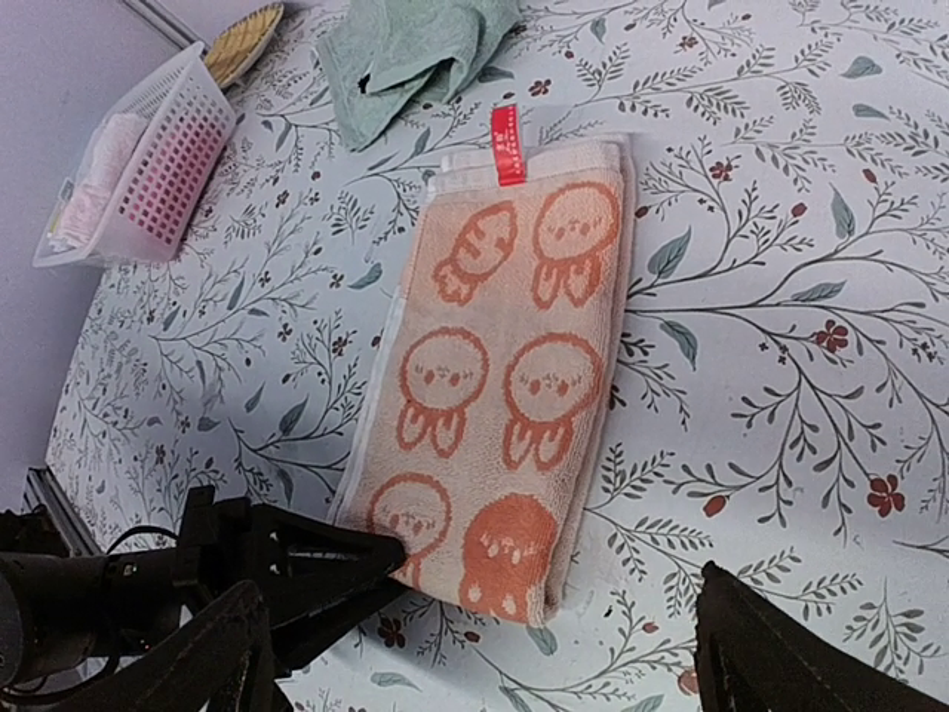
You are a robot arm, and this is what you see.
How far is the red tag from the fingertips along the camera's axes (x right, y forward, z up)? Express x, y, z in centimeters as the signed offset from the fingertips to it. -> [1.5, 16.7, 17.8]
